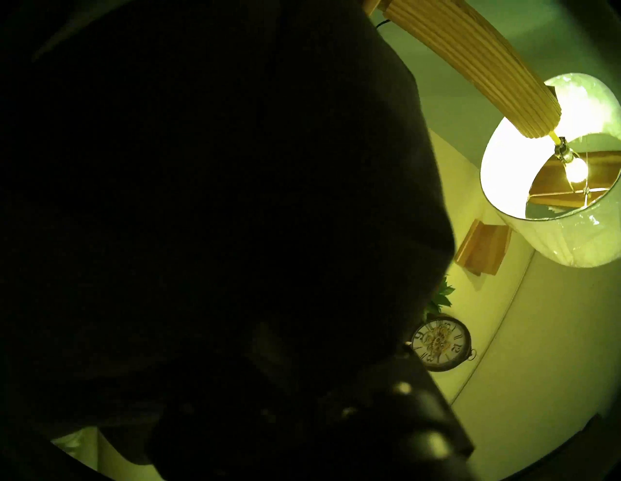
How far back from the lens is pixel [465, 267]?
Approx. 1366 millimetres.
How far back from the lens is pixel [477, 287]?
Approx. 1459 millimetres.
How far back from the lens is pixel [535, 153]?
Approx. 626 millimetres.
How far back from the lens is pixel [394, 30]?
Approx. 757 millimetres.
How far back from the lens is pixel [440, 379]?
Approx. 1496 millimetres.
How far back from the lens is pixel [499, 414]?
Approx. 1214 millimetres.
